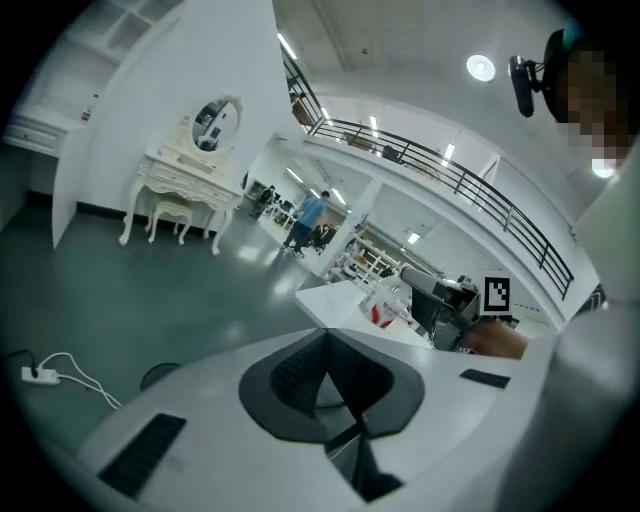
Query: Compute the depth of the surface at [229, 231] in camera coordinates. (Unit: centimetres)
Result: 234 cm
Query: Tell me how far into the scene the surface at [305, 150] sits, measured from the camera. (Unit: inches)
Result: 139 in
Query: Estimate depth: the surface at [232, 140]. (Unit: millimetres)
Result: 1263 mm
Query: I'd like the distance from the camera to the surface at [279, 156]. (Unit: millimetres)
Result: 4601 mm
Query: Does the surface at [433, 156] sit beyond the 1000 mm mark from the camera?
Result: Yes
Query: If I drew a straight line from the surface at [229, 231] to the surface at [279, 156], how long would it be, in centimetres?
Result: 379 cm
